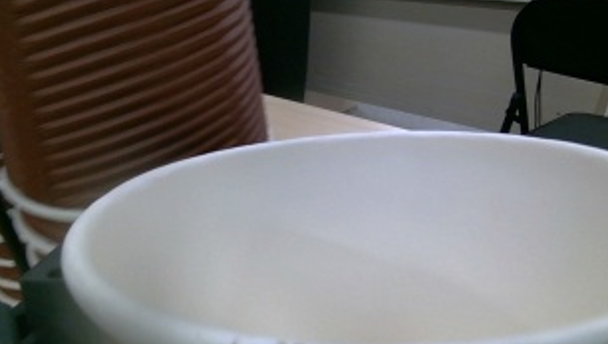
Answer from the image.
Prompt: How much distance separates the camera from point x=191, y=128? Tell me briefly.
Response: I'd say 0.10 meters.

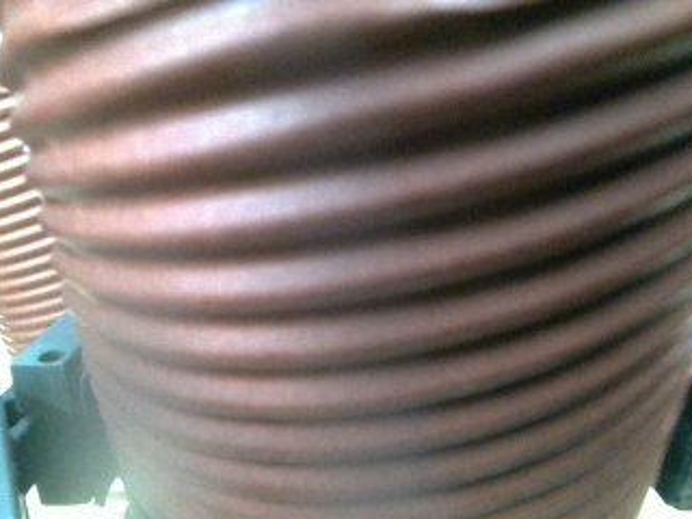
Prompt: How much distance separates the camera from point x=24, y=390? Tell me briefly.
Response: I'd say 0.06 meters.

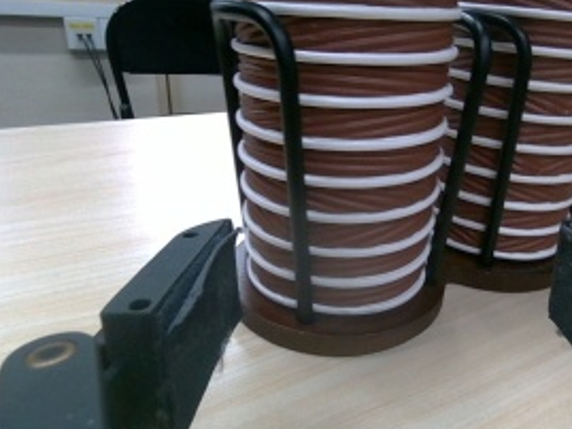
Prompt: How much distance separates the camera from point x=483, y=185? Tell me briefly.
Response: I'd say 0.22 meters.

